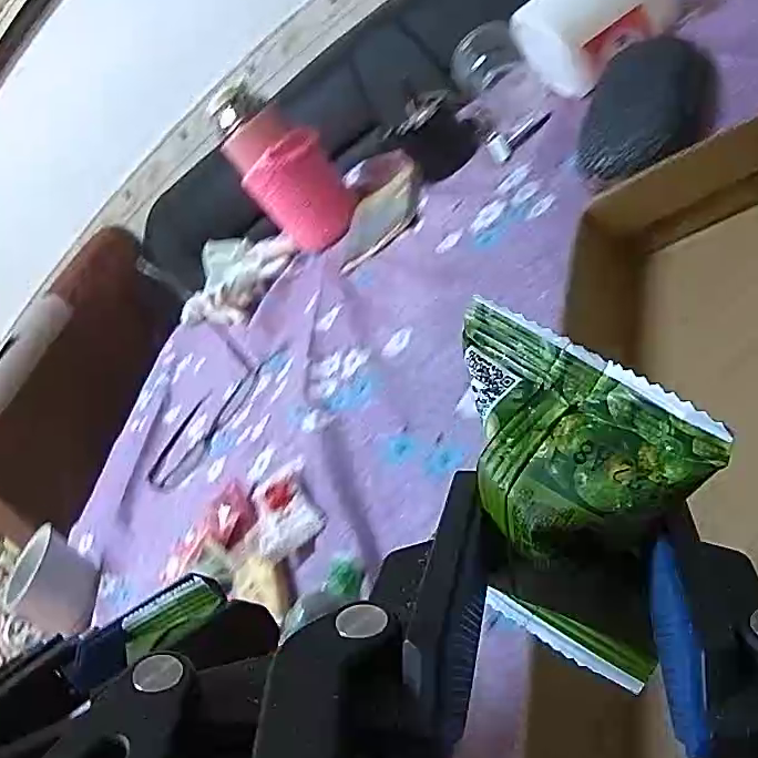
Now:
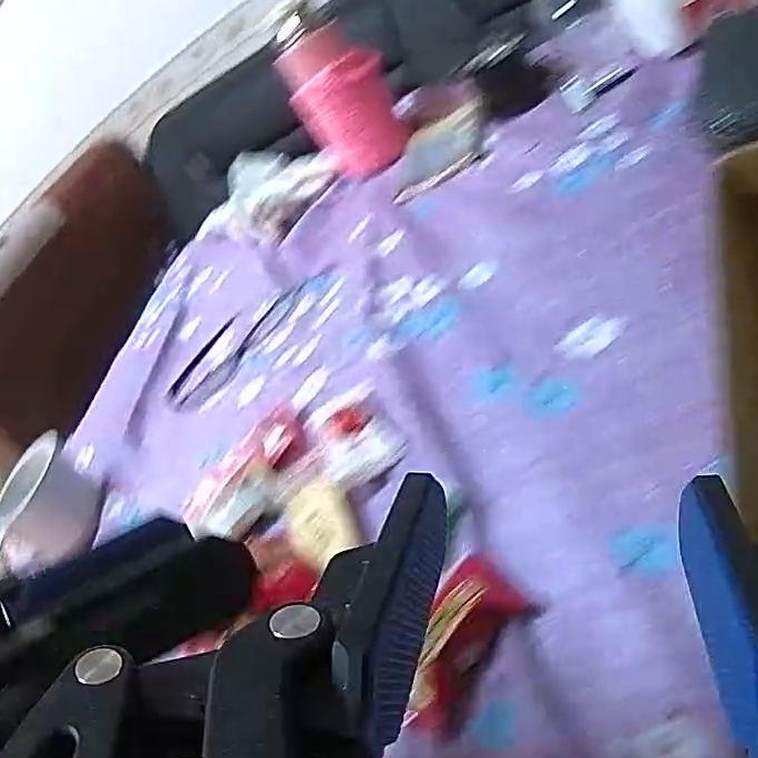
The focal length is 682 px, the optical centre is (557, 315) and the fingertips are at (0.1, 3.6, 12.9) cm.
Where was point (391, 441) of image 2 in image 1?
[311, 512]
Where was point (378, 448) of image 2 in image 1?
[301, 519]
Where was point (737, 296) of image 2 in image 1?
[606, 344]
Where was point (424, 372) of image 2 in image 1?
[345, 443]
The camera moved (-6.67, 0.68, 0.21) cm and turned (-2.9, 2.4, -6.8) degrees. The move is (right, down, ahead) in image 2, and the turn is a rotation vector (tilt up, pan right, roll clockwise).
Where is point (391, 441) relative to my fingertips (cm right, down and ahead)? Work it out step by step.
Same point in image 1: (311, 512)
Lens distortion: too large to triangulate
Estimated depth ~ 31.3 cm
Right of the camera ~ -7.9 cm
Down from the camera ~ 6.0 cm
From the fingertips = (right, down, depth) - fingertips = (-7.9, 6.0, 31.3) - (0.1, 3.6, 12.9) = (-8.0, 2.4, 18.4) cm
Between the fingers? no
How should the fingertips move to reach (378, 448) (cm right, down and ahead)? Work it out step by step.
Same point in image 1: (301, 519)
Lens distortion: too large to triangulate
Estimated depth ~ 31.2 cm
Right of the camera ~ -8.5 cm
Down from the camera ~ 6.3 cm
From the fingertips = (right, down, depth) - fingertips = (-8.5, 6.3, 31.2) - (0.1, 3.6, 12.9) = (-8.6, 2.7, 18.3) cm
Between the fingers? no
